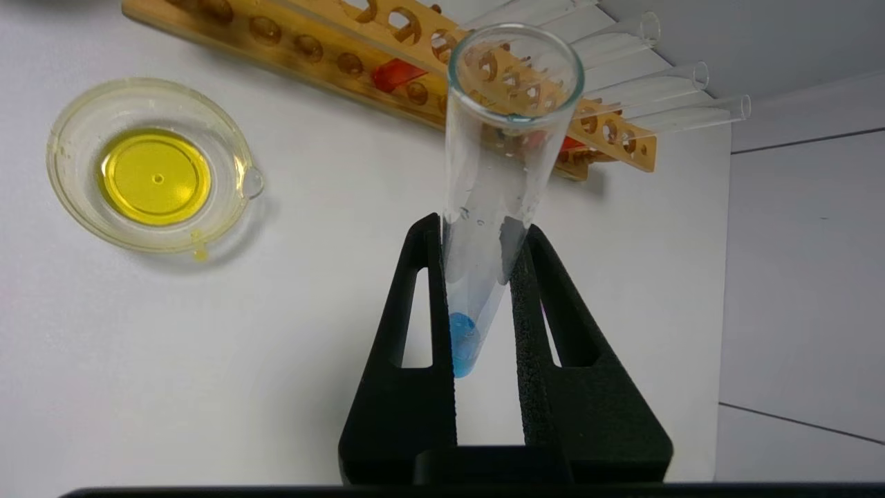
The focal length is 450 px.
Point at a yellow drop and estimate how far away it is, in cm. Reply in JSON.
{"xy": [200, 254], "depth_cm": 27.5}
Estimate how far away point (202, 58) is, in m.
0.28
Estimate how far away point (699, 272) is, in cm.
65.4
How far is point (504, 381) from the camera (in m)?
0.42
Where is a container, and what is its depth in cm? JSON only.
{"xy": [63, 186], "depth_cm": 23.5}
